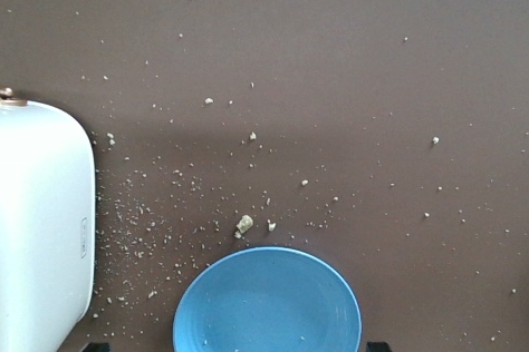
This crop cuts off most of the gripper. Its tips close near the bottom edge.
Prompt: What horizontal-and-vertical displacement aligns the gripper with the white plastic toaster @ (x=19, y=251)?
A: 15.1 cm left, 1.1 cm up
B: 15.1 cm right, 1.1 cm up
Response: A

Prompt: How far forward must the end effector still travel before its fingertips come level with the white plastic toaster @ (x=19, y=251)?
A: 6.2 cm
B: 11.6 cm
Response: B

